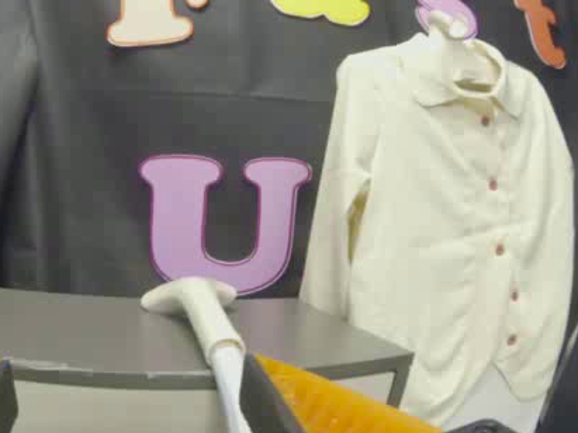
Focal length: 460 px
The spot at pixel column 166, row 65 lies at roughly 80.9 cm from the camera.
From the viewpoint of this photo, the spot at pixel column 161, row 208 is 83.5 cm away.
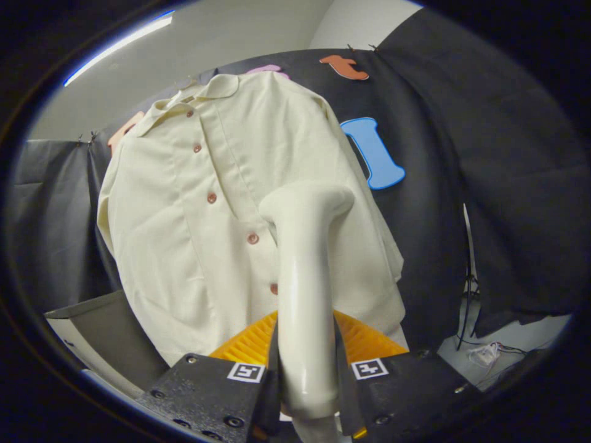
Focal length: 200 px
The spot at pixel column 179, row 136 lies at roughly 26.2 cm from the camera.
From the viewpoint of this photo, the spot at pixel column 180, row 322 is 21.0 cm away.
